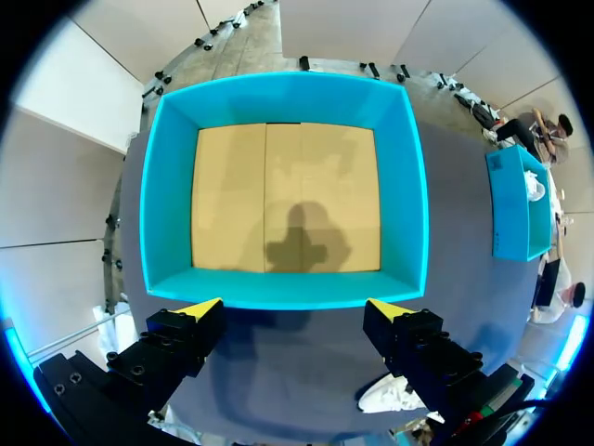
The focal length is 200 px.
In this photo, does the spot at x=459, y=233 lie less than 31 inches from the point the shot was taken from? Yes
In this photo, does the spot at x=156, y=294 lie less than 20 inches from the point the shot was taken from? Yes
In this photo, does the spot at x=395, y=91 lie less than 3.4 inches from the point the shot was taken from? No
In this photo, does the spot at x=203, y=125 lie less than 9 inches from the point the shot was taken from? No
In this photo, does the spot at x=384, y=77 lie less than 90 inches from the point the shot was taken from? Yes
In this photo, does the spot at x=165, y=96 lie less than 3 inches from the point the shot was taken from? No
